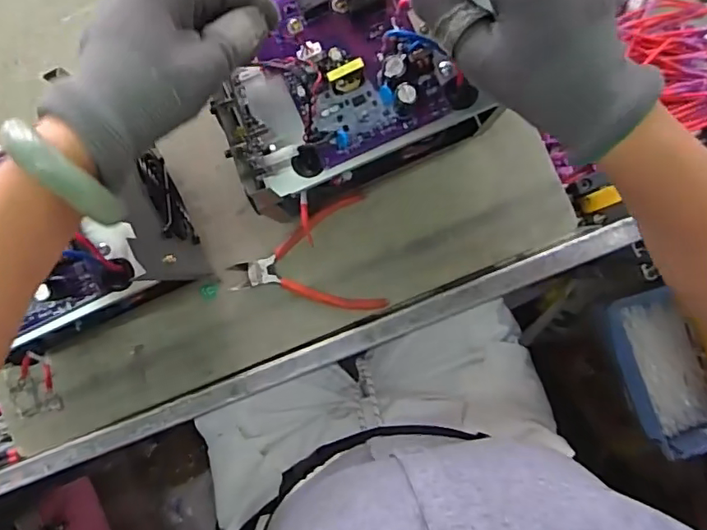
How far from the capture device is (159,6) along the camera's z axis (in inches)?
10.26

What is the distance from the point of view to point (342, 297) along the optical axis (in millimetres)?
558

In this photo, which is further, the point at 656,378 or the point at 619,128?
the point at 656,378

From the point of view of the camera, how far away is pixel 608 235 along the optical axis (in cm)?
53.3

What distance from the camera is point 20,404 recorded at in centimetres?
54.1

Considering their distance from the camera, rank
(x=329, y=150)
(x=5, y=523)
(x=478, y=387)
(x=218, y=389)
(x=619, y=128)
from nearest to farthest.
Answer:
1. (x=619, y=128)
2. (x=329, y=150)
3. (x=218, y=389)
4. (x=478, y=387)
5. (x=5, y=523)

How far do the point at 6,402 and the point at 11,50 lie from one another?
14.43 inches

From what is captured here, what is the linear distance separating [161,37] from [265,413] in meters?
0.468

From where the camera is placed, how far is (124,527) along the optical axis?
114.9cm

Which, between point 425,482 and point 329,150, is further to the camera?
point 329,150

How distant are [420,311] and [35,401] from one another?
1.303ft

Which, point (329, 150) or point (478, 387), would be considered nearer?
point (329, 150)

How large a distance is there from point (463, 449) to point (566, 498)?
66 mm

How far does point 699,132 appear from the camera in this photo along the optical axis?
582 mm

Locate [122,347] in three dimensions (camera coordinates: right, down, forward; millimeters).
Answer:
(-229, 82, 534)

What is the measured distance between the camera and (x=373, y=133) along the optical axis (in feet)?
1.324

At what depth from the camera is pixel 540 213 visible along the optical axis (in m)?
0.557

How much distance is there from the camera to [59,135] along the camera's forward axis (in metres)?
0.250

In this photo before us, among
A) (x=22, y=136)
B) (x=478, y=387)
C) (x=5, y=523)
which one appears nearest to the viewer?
(x=22, y=136)

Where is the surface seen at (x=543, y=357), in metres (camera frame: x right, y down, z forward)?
(0.397, 0.194, 1.212)

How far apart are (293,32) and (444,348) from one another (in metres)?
0.389

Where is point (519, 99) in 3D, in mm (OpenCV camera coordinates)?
(88, -88, 304)

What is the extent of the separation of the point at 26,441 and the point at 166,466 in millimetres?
754
